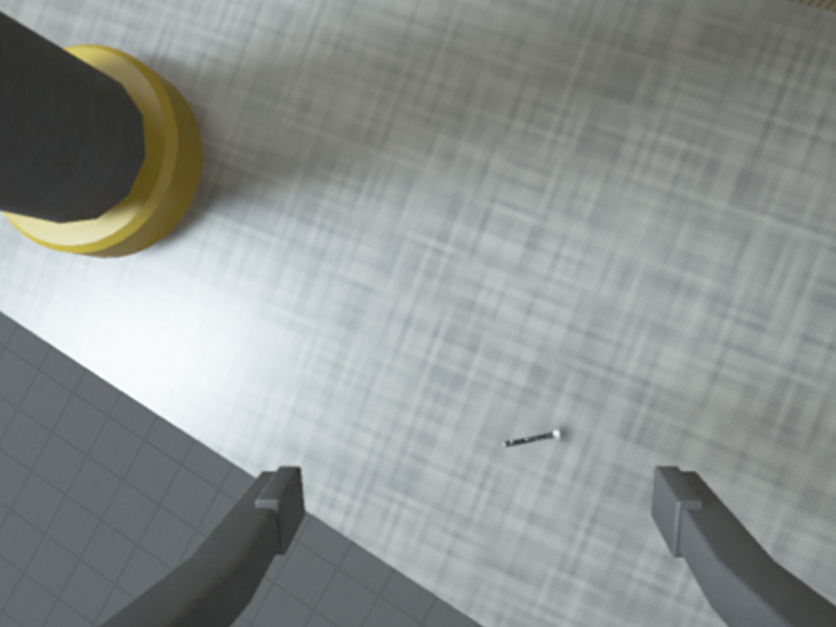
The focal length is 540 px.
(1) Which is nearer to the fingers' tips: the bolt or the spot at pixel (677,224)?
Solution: bolt
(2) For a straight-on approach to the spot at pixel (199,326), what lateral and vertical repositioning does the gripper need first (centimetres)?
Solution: 12.2 to the left, then 0.4 up
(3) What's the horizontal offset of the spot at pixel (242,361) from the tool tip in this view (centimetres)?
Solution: 10.1 to the left
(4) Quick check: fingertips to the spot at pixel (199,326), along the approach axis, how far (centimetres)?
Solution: 11.9
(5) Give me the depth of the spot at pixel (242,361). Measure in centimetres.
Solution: 23.6
